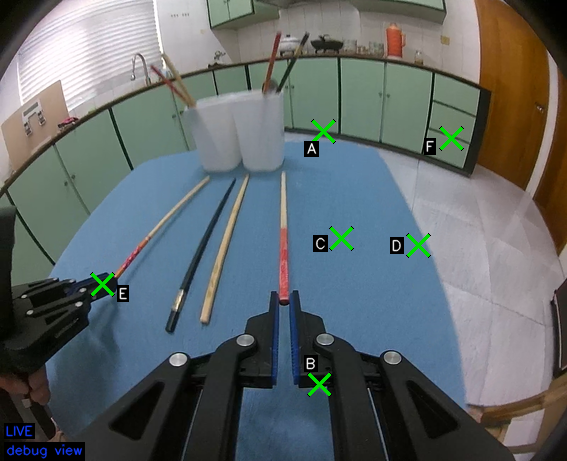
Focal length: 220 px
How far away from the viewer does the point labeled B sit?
6.3 cm
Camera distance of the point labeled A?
175.2 cm
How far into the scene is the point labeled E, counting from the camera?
15.5 cm
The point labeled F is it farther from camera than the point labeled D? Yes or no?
yes
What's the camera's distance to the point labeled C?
21.6 cm
